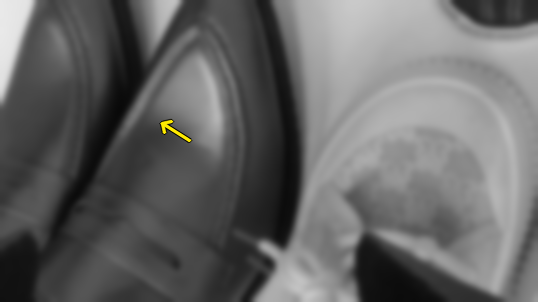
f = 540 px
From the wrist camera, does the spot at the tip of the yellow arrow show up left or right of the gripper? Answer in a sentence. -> I'm going with left.
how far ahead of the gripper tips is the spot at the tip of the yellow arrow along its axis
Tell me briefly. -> Looks like 108mm.
